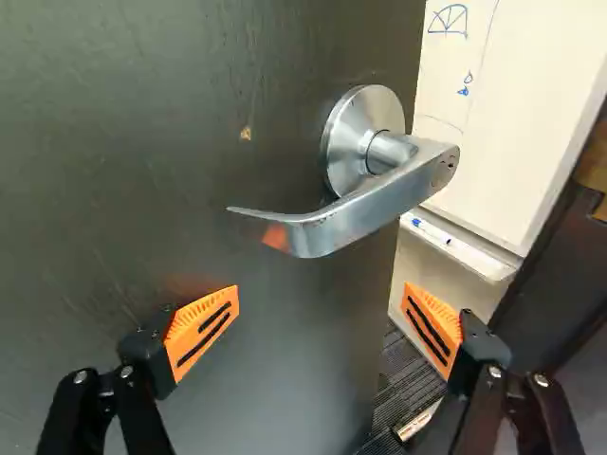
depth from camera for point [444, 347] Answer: It's roughly 0.125 meters from the lens.
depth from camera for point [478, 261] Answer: It's roughly 0.520 meters from the lens.
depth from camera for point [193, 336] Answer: It's roughly 0.133 meters from the lens.
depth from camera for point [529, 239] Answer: It's roughly 0.453 meters from the lens.
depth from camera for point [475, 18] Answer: It's roughly 0.405 meters from the lens.
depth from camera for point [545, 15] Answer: It's roughly 0.323 meters from the lens.
